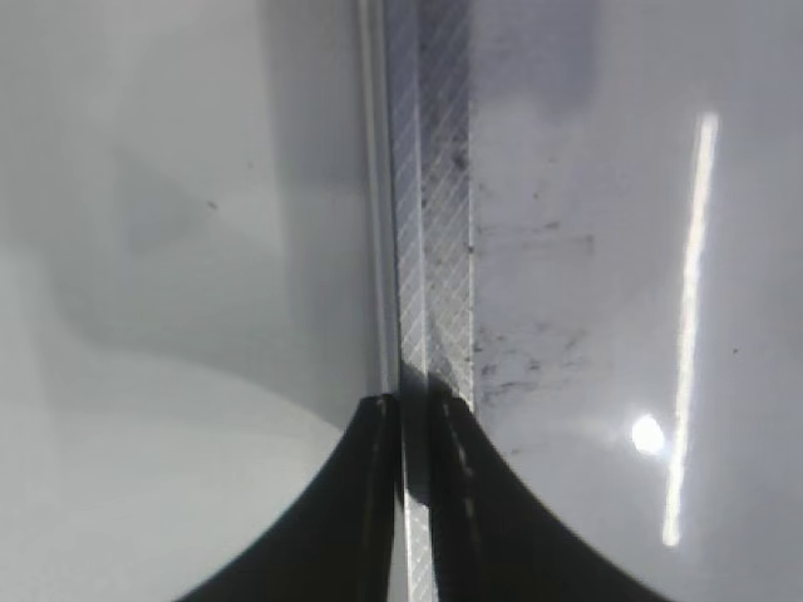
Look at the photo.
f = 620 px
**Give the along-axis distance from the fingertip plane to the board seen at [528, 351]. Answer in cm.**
0.7 cm

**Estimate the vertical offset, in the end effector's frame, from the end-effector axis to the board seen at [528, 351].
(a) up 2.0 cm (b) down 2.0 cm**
(a) up 2.0 cm

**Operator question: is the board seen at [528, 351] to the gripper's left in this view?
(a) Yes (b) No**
(b) No

